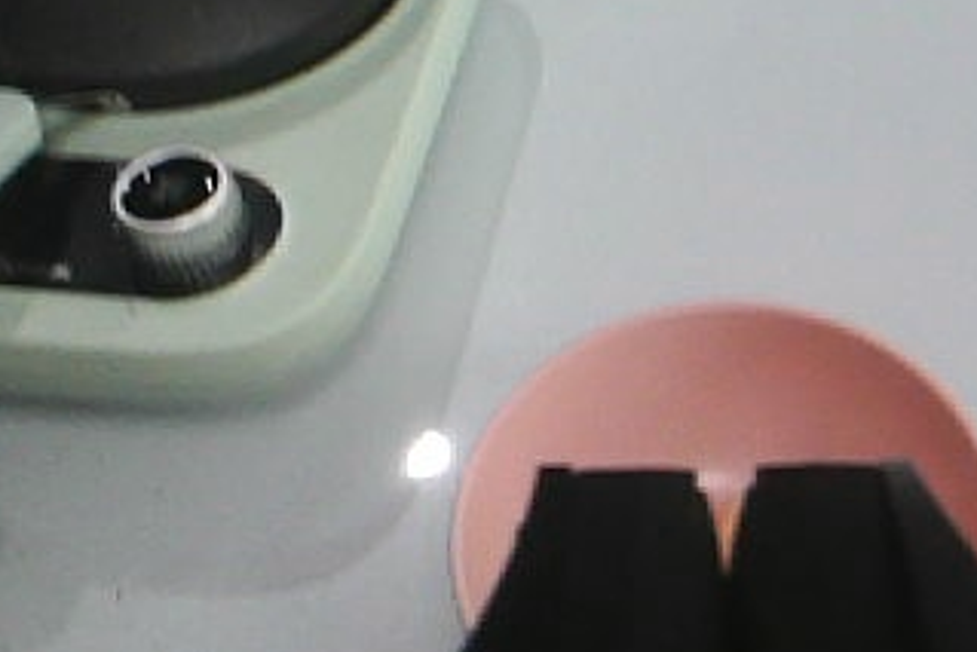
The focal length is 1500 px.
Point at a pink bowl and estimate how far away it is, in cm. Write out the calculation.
Position in the image: (724, 393)
Edges: (463, 476), (969, 426)
Span in pixels = sqrt((969 - 463)**2 + (476 - 426)**2) = 508 px
Actual span ~ 13.1 cm
Distance = focal length * actual span / span in pixels = 1500 * 13.1 / 508 = 38.7 cm
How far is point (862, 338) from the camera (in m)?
0.412
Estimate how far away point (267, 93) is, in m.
0.469
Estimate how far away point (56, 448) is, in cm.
45.4
